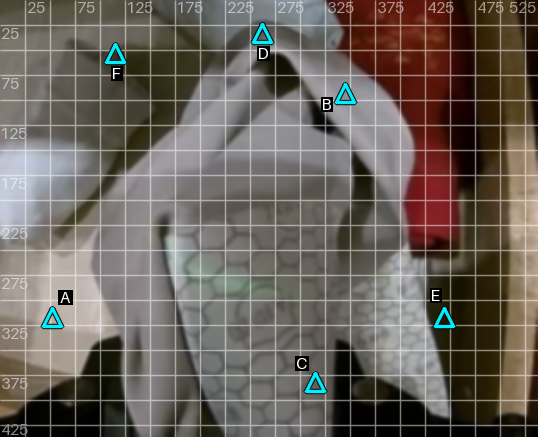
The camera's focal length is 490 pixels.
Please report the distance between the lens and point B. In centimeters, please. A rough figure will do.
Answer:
The camera is 10 centimeters from point B.
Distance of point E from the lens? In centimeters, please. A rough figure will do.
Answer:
Maybe 20 centimeters.
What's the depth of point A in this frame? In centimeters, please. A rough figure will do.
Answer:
About 23 centimeters from the camera.
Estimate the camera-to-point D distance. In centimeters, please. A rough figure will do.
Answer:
Close to 10 centimeters.
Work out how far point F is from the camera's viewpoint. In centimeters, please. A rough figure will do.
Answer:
I'd say 24 centimeters.
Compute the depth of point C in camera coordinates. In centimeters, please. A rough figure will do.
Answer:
It's 8 centimeters away.
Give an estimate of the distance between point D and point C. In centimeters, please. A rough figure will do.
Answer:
My estimate is 7 centimeters.
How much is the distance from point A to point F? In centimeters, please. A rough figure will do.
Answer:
Around 14 centimeters, point to point.
